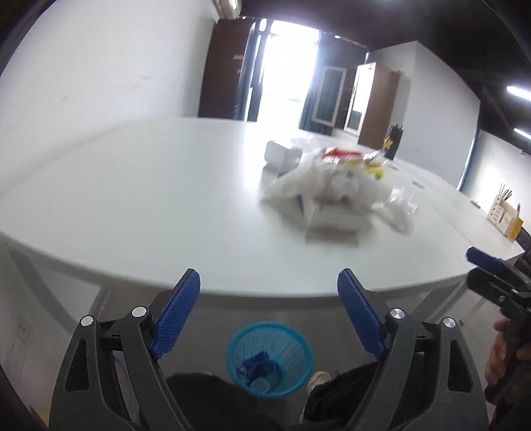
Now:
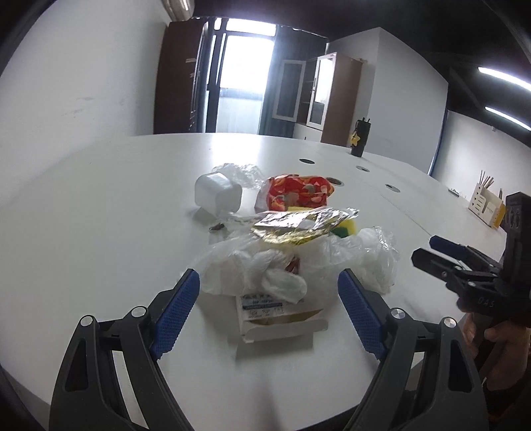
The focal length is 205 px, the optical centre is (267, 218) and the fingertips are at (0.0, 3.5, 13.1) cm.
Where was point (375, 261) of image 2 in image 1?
[398, 205]
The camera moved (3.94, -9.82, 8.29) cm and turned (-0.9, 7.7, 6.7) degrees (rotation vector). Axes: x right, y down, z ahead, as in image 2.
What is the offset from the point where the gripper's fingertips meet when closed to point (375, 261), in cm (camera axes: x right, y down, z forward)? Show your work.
Same point in image 1: (398, 205)
Lens distortion: too large to triangulate
Depth by eye ≈ 23.3 cm
Right of the camera ≈ 13.8 cm
Down from the camera ≈ 5.5 cm
From the fingertips = (right, down, depth) − fingertips = (13.8, 5.5, 23.3) − (0.0, 3.5, 13.1) = (13.8, 2.0, 10.2) cm
Is that point where the fingertips would close? no
